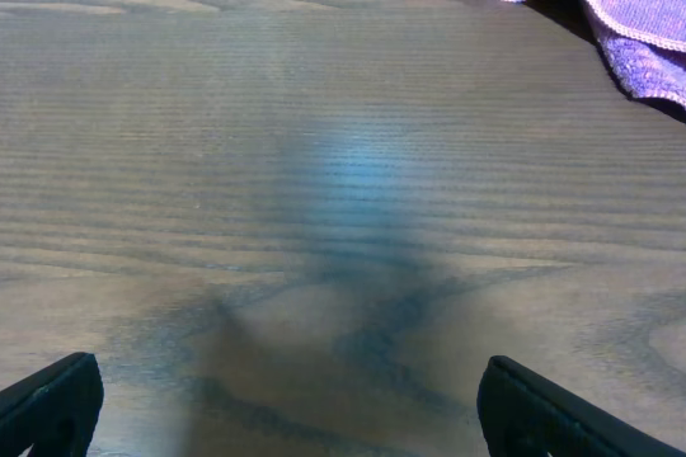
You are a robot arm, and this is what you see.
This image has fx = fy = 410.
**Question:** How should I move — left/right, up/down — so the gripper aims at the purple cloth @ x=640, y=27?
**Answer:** Right by 198 mm; up by 73 mm

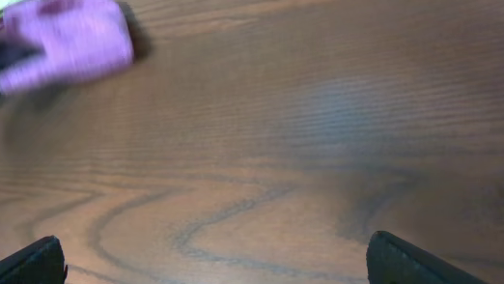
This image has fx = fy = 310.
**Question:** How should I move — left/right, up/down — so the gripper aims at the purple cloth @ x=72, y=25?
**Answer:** Left by 156 mm; up by 46 mm

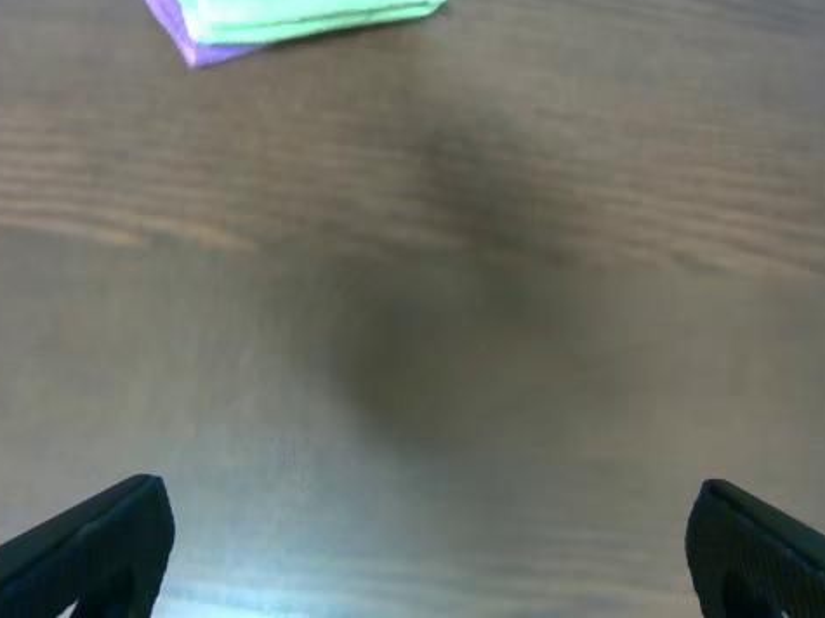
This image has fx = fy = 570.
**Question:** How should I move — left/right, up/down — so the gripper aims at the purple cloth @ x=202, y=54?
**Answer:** Left by 131 mm; up by 60 mm

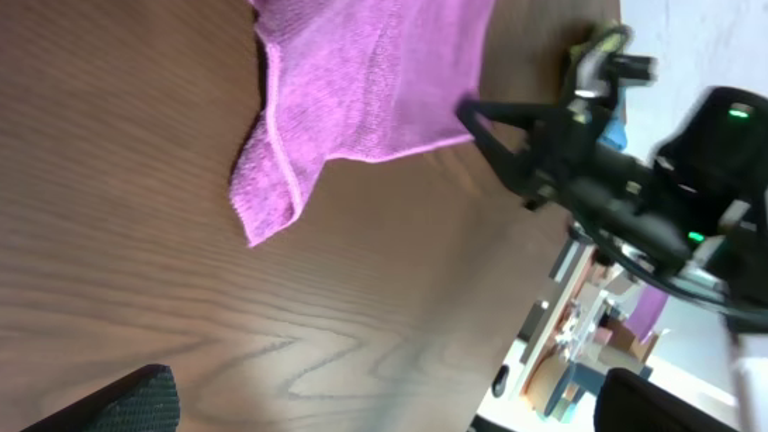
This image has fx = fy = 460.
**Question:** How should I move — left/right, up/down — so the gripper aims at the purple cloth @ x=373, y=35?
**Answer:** Left by 5 mm; up by 54 mm

